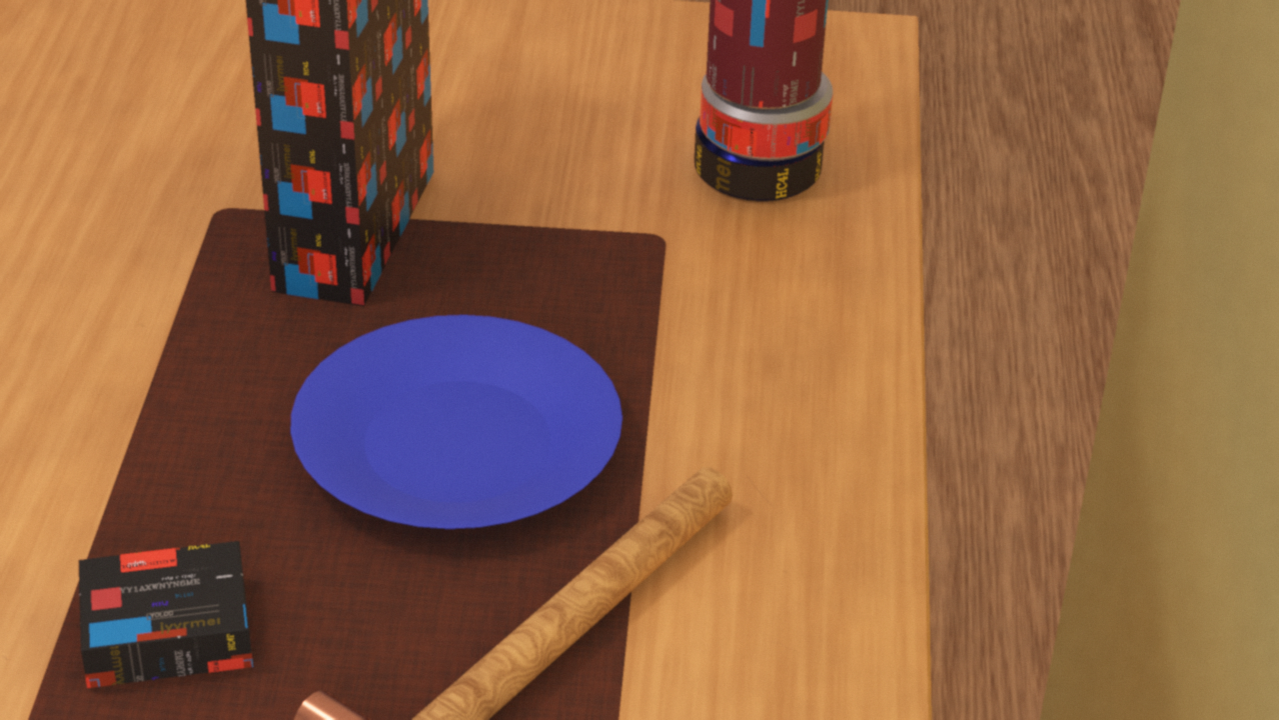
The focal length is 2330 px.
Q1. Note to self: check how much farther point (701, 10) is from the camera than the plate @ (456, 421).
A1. about 1.2 feet

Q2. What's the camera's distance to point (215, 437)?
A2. about 4.3 feet

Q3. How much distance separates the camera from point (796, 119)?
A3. about 4.9 feet

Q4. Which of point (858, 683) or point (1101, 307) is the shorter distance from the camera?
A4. point (858, 683)

